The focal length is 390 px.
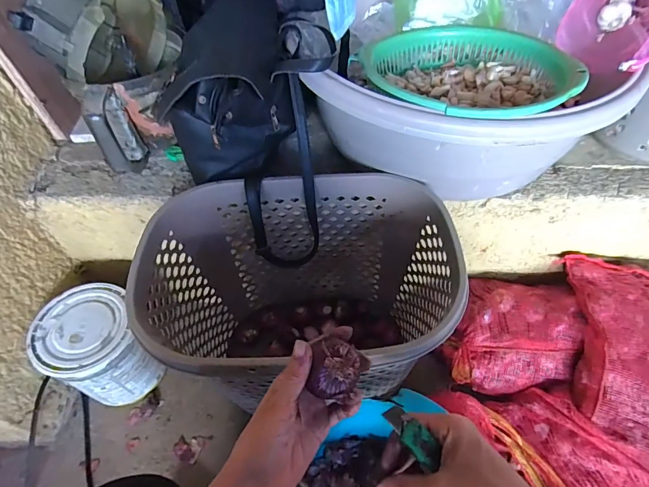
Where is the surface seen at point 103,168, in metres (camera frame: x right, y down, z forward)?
(-0.406, -0.139, 0.755)

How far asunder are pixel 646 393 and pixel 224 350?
0.785 meters

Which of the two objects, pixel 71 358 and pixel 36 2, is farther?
pixel 71 358

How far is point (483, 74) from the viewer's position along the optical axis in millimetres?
617

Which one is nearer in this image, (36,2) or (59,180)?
(36,2)

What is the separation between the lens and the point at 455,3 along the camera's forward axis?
0.696 metres

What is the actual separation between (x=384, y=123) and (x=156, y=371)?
0.671m

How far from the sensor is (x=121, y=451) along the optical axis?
0.784 m

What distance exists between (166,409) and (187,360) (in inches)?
17.23

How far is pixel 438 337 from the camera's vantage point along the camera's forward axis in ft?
1.553

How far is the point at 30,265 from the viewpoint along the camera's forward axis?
2.406ft

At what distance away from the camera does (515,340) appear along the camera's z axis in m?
0.752

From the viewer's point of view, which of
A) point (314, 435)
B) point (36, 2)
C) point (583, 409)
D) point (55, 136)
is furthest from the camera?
point (55, 136)

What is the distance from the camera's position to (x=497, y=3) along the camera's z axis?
697 millimetres

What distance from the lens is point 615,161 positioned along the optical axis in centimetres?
73.2

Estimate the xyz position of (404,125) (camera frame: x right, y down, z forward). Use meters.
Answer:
(0.105, -0.152, 0.506)

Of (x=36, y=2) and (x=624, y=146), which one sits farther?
(x=624, y=146)

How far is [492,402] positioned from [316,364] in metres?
0.596

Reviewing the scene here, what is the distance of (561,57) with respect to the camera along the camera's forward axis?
0.578m

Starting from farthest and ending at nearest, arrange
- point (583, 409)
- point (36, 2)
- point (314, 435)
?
point (583, 409)
point (36, 2)
point (314, 435)

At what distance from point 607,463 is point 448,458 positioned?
0.565 meters

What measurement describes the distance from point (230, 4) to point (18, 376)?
2.327ft

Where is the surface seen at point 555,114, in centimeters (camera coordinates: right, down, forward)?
(29.8, -16.5, 49.2)
